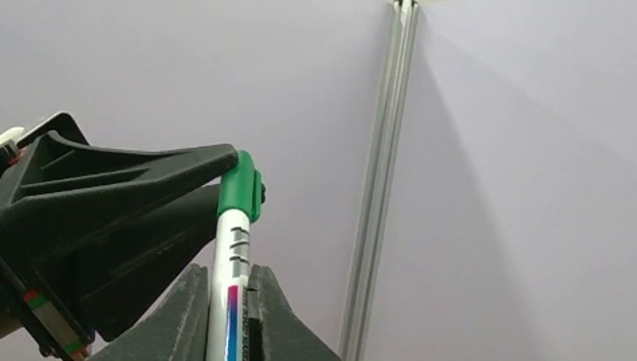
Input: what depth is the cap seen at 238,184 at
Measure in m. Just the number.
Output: 0.183
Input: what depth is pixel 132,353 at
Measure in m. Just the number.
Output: 0.085
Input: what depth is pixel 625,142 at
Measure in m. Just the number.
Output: 0.693
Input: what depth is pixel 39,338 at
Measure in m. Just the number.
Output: 0.191
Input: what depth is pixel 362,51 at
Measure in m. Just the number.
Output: 0.909
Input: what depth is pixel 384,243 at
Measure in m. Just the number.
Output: 0.914
